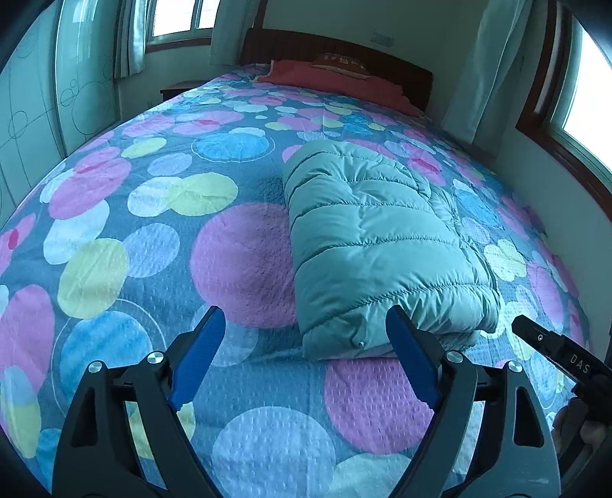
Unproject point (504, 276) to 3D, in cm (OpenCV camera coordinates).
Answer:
(37.1, 5.5, 32.1)

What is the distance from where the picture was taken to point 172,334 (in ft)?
0.57

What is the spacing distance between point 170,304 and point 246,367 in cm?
9.2

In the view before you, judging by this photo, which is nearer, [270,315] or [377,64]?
[270,315]

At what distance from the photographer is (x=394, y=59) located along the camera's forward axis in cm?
128.3

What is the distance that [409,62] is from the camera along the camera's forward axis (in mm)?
1299

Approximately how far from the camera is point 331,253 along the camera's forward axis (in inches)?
7.14

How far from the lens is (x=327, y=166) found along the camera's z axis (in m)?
0.27

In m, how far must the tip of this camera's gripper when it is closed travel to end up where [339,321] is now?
0.04

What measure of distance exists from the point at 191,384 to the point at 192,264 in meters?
0.18

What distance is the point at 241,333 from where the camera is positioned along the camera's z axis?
0.19 m

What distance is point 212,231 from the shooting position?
0.853ft

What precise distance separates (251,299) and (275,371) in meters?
0.07

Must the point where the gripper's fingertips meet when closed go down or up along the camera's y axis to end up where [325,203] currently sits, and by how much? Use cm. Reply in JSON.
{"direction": "up", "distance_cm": 7.7}

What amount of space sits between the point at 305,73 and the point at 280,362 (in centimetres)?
147.2

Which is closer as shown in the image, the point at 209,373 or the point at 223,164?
the point at 209,373

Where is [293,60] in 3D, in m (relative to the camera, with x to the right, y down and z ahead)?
(-0.084, -1.333, 1.298)

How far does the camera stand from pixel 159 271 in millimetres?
208

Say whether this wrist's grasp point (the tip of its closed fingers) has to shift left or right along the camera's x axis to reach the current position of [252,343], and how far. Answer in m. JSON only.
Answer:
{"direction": "left", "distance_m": 0.046}

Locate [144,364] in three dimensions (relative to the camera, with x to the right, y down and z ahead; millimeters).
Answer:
(-58, 42, 62)

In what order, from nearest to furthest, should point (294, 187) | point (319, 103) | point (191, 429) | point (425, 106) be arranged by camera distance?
point (191, 429) < point (294, 187) < point (319, 103) < point (425, 106)

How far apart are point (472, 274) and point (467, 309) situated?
42 mm

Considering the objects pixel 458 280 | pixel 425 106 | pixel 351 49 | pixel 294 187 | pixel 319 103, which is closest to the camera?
pixel 458 280

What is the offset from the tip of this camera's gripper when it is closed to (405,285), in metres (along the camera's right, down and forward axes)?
(0.070, -0.008, 0.022)

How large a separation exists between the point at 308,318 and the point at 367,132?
65.1cm

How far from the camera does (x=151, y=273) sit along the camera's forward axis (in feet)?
0.67

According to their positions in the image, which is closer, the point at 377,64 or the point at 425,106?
the point at 377,64
